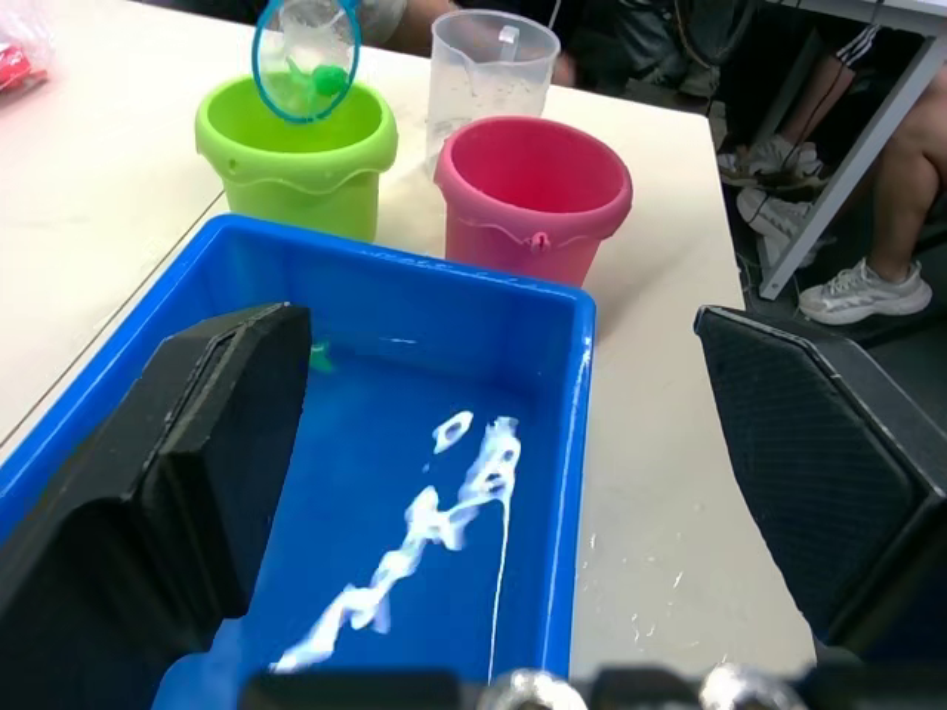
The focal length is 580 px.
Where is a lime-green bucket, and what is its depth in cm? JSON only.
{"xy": [290, 173], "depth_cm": 29.5}
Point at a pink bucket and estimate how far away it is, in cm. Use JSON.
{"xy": [537, 191], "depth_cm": 37.4}
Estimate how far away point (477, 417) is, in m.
0.300
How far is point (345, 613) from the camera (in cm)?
22.8
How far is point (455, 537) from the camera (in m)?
0.255
